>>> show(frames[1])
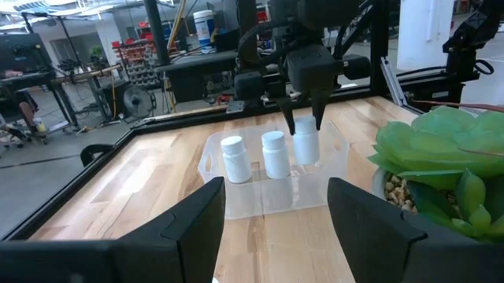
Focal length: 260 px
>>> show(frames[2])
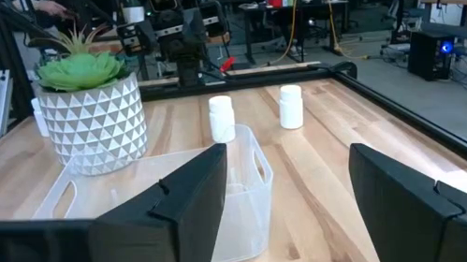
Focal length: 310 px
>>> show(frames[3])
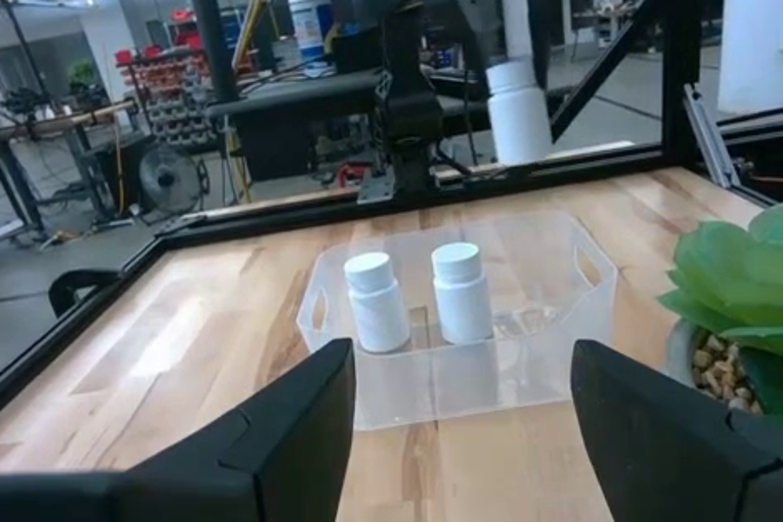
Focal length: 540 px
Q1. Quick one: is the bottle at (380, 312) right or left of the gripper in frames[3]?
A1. Left

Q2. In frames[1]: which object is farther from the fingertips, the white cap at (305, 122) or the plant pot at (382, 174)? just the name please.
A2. The white cap

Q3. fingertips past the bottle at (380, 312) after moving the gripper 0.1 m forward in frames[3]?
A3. No

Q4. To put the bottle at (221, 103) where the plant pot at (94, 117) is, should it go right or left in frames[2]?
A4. Left

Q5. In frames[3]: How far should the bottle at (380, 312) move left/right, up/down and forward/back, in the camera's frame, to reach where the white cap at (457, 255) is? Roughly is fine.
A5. 0.06 m right; 0.04 m up; 0.02 m back

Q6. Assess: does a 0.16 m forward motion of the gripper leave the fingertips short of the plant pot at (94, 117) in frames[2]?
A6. Yes

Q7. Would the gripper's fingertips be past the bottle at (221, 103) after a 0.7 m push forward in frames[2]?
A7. Yes

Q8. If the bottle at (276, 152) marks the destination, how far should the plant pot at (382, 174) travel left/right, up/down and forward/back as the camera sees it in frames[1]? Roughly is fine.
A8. 0.06 m left; 0.01 m up; 0.22 m forward

